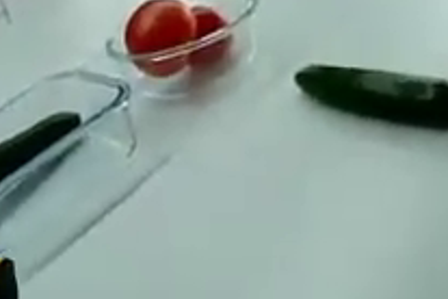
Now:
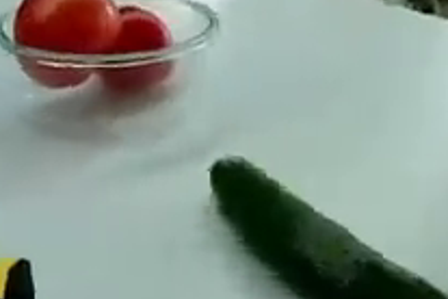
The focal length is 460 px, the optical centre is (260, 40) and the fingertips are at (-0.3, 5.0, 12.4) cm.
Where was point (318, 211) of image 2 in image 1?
[363, 69]
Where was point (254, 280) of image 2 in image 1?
[346, 122]
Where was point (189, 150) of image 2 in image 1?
[272, 77]
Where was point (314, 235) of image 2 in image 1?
[368, 79]
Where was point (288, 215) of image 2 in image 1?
[351, 76]
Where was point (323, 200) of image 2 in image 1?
[363, 63]
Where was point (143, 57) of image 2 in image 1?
[216, 35]
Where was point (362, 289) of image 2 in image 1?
[404, 95]
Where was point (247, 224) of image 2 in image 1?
[328, 95]
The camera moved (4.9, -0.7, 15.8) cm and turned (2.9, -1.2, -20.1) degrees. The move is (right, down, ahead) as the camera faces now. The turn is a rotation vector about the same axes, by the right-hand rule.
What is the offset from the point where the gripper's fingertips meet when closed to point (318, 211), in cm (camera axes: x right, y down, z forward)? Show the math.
Same point in image 1: (363, 69)
Lens distortion: too large to triangulate
Depth ≈ 19.9 cm
Right of the camera ≈ 2.7 cm
Down from the camera ≈ 7.8 cm
Offset = (right, down, depth) − fingertips = (2.7, 7.8, 19.9) − (-0.3, 5.0, 12.4) = (3.0, 2.8, 7.5) cm
Would closing now pinch that exact spot? no
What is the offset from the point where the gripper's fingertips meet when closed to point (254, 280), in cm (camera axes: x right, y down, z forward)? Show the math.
Same point in image 1: (346, 122)
Lens distortion: too large to triangulate
Depth ≈ 18.8 cm
Right of the camera ≈ -0.3 cm
Down from the camera ≈ 10.9 cm
Offset = (right, down, depth) − fingertips = (-0.3, 10.9, 18.8) − (-0.3, 5.0, 12.4) = (0.0, 5.9, 6.4) cm
Would closing now pinch that exact spot? no
